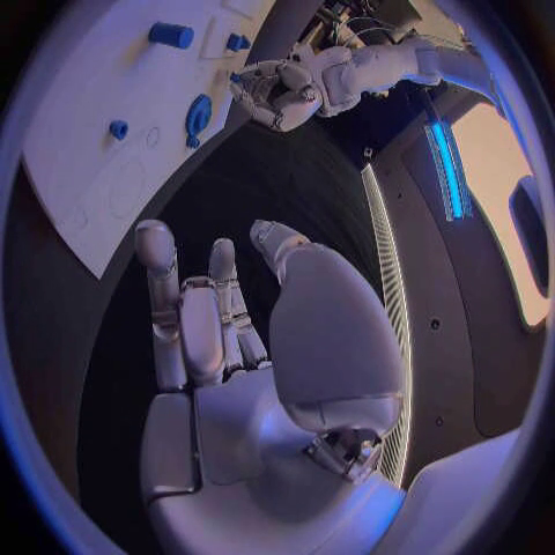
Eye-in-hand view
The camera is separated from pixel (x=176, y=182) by 28.3 centimeters.
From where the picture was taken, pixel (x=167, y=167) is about 20.2 centimeters away.
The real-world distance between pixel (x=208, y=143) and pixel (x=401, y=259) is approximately 238.7 centimeters.
